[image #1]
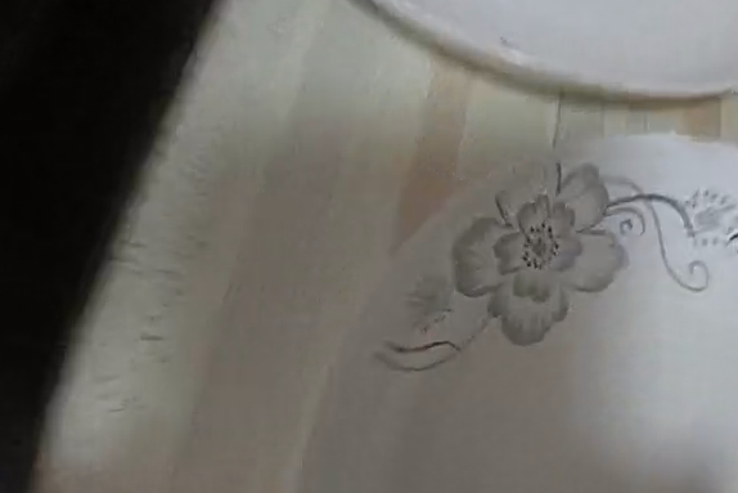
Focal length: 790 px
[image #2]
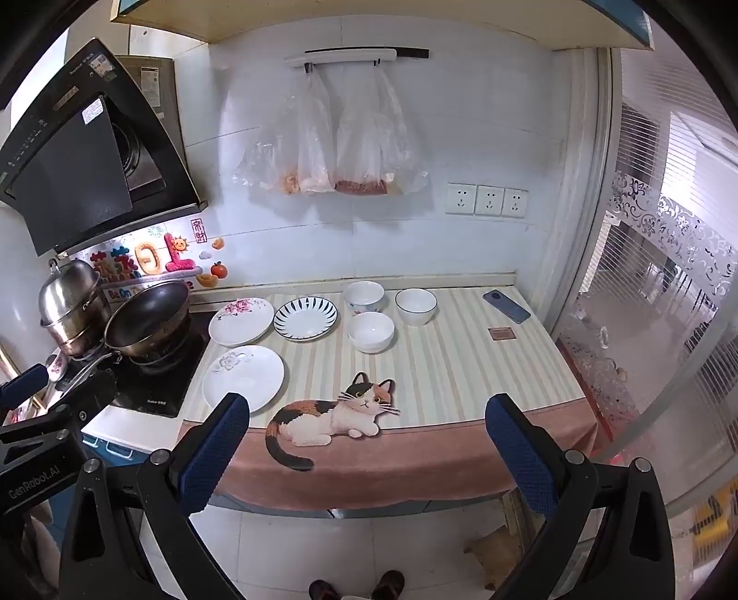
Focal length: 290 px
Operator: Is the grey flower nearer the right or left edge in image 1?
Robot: right
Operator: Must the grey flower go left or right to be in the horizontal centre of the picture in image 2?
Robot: right
